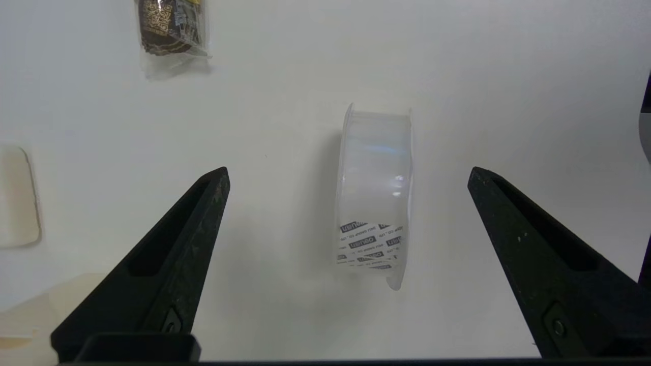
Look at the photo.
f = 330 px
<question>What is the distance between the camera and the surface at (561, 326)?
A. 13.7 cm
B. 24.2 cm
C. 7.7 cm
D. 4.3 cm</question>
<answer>C</answer>
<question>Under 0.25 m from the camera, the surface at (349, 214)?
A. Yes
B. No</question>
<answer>A</answer>
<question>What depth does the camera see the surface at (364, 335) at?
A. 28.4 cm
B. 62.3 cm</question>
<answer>A</answer>
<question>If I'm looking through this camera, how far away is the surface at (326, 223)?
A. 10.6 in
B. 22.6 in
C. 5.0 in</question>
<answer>A</answer>
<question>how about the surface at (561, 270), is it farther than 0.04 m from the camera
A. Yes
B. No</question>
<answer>A</answer>
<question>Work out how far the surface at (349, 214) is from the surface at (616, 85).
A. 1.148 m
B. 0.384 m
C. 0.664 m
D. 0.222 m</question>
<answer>D</answer>
